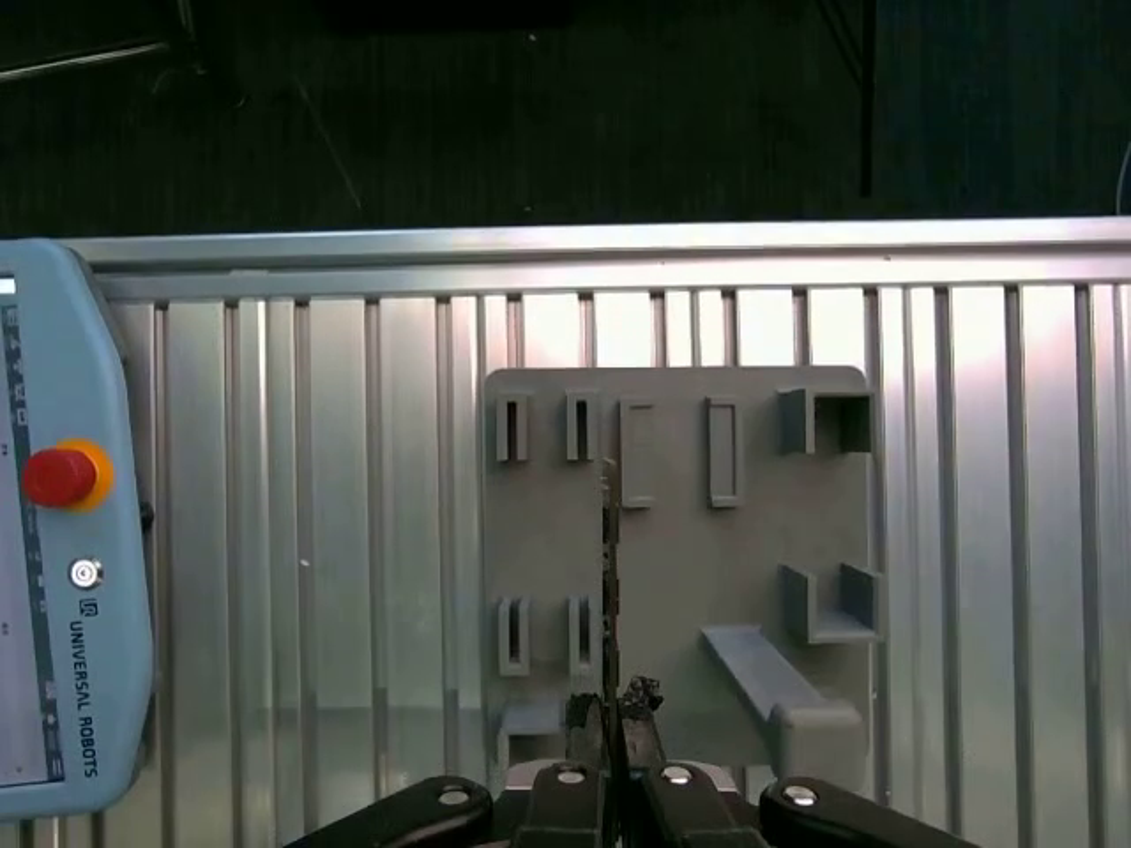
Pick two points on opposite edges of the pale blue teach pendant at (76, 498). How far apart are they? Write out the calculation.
Real size ≈ 28.3 cm
Edge pixels: (76, 257), (76, 813)
Apparent size = 813 - 257 = 556 px
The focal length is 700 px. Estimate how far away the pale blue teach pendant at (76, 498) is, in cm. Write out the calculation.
Depth = focal length · real size / apparent size = 700 · 28.3 / 556 = 35.6 cm
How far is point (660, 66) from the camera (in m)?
1.19
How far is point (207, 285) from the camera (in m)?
0.38
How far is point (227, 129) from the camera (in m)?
1.18
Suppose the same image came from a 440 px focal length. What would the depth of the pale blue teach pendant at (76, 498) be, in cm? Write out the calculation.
Depth = focal length · real size / apparent size = 440 · 28.3 / 556 = 22.4 cm
